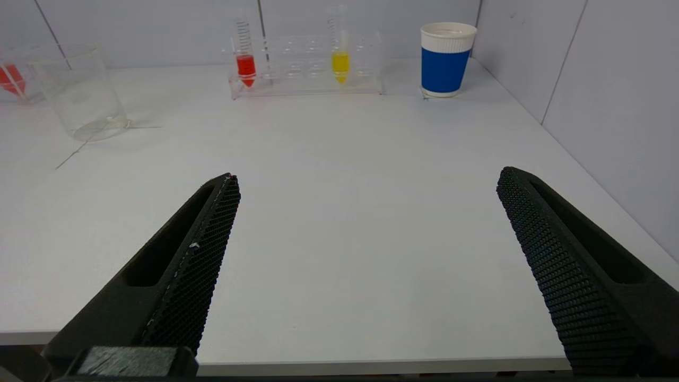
As for the yellow tube located at x=341, y=58 and pixel x=164, y=72, the farther away is pixel x=164, y=72.
As far as I can tell, the red tube located at x=245, y=61 is 52.3 cm from the camera.
The direct distance between the red tube located at x=245, y=61 and the yellow tube located at x=341, y=58 works out to 14.6 cm.
Comparing pixel x=446, y=235 with pixel x=266, y=130, the nearer to the camera is pixel x=446, y=235.
